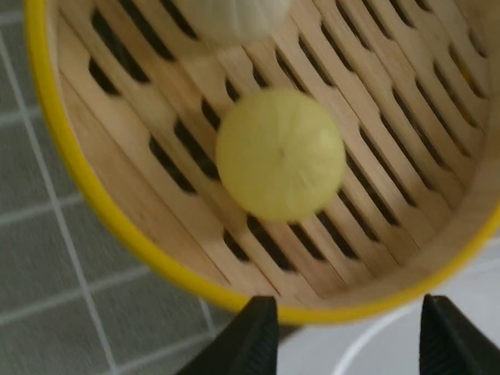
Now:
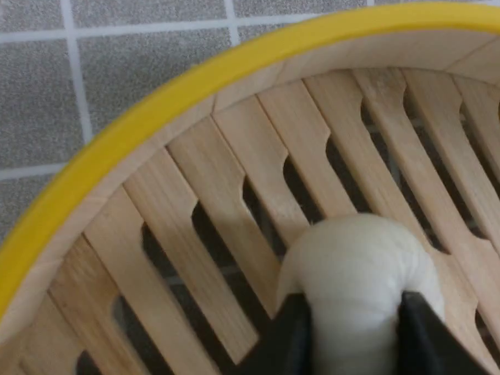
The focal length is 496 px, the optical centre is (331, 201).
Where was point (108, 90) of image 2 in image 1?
out of view
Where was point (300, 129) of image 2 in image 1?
out of view
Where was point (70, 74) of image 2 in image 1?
out of view
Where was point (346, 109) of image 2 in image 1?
out of view
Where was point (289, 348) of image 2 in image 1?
on the gripper
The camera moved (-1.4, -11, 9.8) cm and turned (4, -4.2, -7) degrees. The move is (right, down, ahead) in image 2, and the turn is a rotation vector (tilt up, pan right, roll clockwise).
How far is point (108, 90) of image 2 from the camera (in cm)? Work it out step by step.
In image 1: out of view, so can't triangulate
Depth by eye ≈ 15.9 cm
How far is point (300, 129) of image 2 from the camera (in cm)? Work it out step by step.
In image 1: out of view, so can't triangulate
Depth by eye ≈ 14.9 cm
